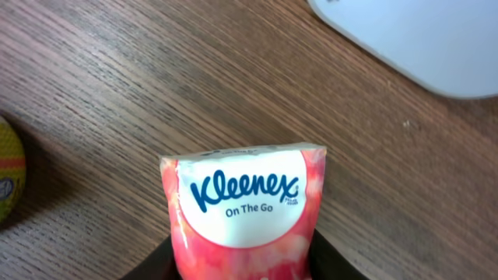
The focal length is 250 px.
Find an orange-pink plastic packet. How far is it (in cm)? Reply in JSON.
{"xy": [243, 191], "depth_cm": 6.4}
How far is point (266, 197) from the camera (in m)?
0.065
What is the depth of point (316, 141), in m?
0.114
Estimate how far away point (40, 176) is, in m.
0.100
